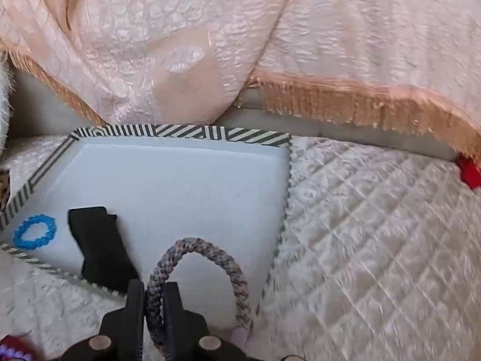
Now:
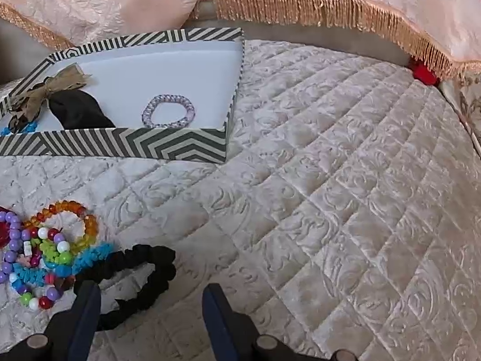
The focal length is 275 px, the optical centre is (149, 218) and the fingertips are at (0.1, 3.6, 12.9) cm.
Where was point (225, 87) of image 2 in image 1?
[267, 214]
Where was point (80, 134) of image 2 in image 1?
[97, 286]
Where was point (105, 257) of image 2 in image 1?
out of view
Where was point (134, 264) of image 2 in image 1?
out of view
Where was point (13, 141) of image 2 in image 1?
[29, 260]
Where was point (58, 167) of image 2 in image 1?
[76, 301]
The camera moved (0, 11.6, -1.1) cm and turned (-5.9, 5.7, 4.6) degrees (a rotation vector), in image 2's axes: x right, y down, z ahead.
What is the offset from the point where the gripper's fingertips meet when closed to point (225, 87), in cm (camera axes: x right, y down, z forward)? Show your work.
Same point in image 1: (267, 214)
Lens distortion: too large to triangulate
Estimated depth ≈ 26.8 cm
Right of the camera ≈ 8.3 cm
Down from the camera ≈ -14.3 cm
From the fingertips = (right, down, depth) - fingertips = (8.3, -14.3, 26.8) - (0.1, 3.6, 12.9) = (8.2, -17.9, 13.9) cm
Between the fingers? no
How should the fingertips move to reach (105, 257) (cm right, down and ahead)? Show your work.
Same point in image 1: out of view, so can't triangulate
Estimated depth ≈ 17.7 cm
Right of the camera = (x - centre x) * depth / focal length = (105 - 149) * 17.7 / 275 = -2.8 cm
Down from the camera = (y - centre y) * depth / focal length = (257 - 218) * 17.7 / 275 = 2.5 cm
From the fingertips = (right, down, depth) - fingertips = (-2.8, 2.5, 17.7) - (0.1, 3.6, 12.9) = (-2.9, -1.1, 4.8) cm
Between the fingers? no
